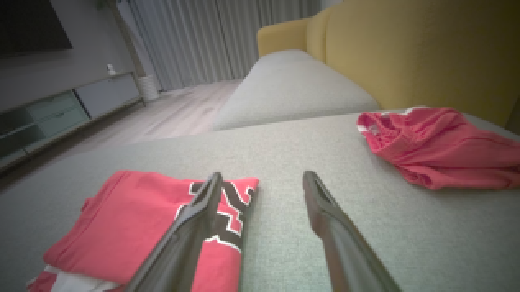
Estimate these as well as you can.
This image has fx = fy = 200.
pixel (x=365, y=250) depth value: 0.06 m
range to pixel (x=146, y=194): 0.23 m
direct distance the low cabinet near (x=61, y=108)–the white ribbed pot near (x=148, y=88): 1.44 m
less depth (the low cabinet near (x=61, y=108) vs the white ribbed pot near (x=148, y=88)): the low cabinet
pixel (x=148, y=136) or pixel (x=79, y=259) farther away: pixel (x=148, y=136)
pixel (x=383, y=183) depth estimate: 0.23 m
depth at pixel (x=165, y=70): 3.66 m
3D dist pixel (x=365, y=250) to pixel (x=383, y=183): 0.20 m
